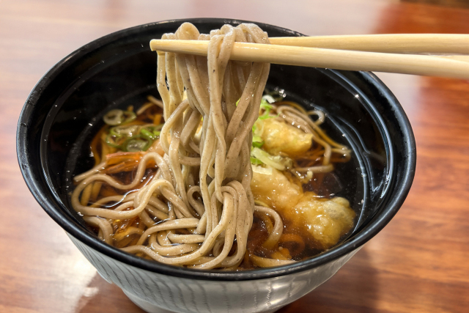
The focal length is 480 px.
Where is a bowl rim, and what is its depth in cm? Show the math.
Pixel: (209, 273)
Opposite edges: (19, 153), (403, 197)
Size in pixels = √((403 - 19)² + (197 - 153)²) = 387 px
Actual size ≈ 16.0 cm
Distance from the camera = focal length · actual size / size in pixels = 480 · 16.0 / 387 = 19.8 cm
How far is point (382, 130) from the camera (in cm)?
25.7
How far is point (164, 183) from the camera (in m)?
0.254
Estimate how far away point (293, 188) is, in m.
0.271
